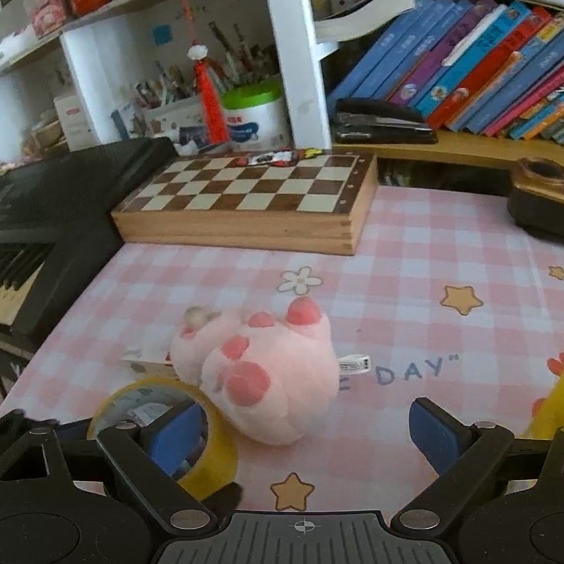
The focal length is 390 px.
How far should the jaws open to grab the pink plush toy (m)?
0.093 m

The black keyboard at [11, 247] to the wooden chessboard at [309, 204], how far (m)?
0.476 m

Can you tell me whether the pink plush toy or the pink checked cloth is closer to the camera?
the pink plush toy

